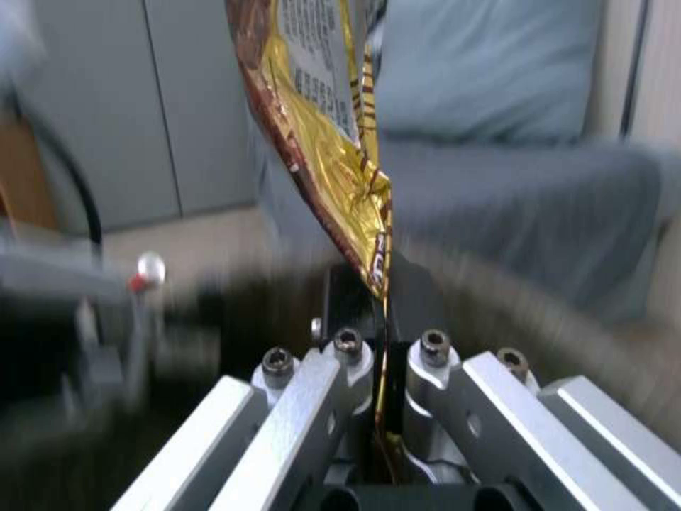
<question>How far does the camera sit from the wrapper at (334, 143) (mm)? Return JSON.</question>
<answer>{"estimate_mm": 127}</answer>
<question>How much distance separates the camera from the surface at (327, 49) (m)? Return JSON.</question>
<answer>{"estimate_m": 0.125}</answer>
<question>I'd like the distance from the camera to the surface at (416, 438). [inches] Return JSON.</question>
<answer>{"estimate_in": 3.9}</answer>
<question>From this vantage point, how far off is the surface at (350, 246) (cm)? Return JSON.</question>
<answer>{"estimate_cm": 12.1}</answer>
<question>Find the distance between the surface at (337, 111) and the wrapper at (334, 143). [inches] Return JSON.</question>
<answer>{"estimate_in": 0.4}</answer>
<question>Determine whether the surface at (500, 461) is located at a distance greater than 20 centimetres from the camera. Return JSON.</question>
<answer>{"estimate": false}</answer>
